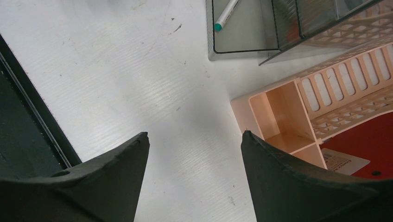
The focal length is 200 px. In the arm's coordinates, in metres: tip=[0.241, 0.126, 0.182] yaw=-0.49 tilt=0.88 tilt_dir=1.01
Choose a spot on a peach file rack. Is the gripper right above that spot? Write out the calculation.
Peach file rack: at (287, 115)
Spot straight below the gripper: (187, 123)
Offset right in the picture ≈ 0.142 m
Offset up in the picture ≈ 0.014 m
Picture right, in the arm's axes = (cos(yaw), sin(yaw)) = (cos(-0.49), sin(-0.49)) = (0.882, -0.471)
Picture up, in the arm's axes = (-sin(yaw), cos(yaw)) = (0.471, 0.882)
Move = offset right · picture right + offset up · picture up = 0.142 · (0.882, -0.471) + 0.014 · (0.471, 0.882) = (0.132, -0.055) m
Goal = tip + move = (0.241, 0.126) + (0.132, -0.055) = (0.373, 0.071) m
Distance to move = √(0.132² + (-0.055)²) = 0.143 m
Lined up (within 0.02 m)? 0.143 ≥ 0.02, so no
